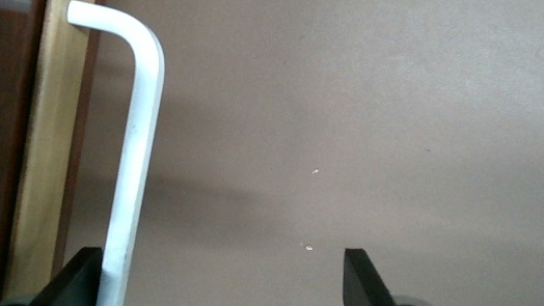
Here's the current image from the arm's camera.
Operator: Is there a handle in this image? Write 1 for yes and 0 for no.
Robot: 1
